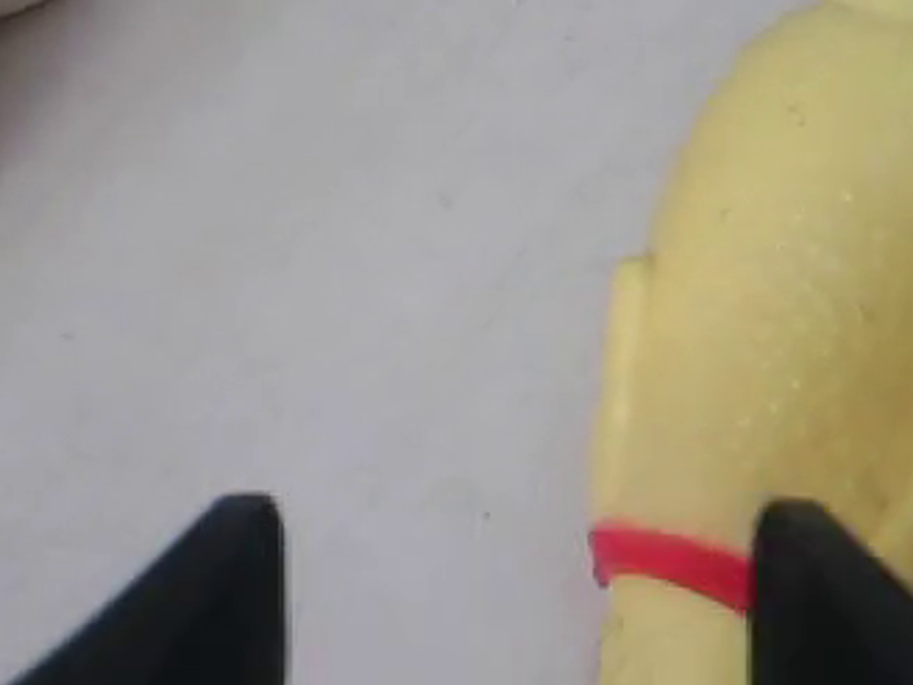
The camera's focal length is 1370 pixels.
Prompt: Question for the scene: gripper goes 200 mm ahead in its facing direction — is the yellow rubber chicken at [911, 221] still beyond it?
Response: No.

Prompt: sideways offset the yellow rubber chicken at [911, 221] vs gripper
Response: Right 64 mm.

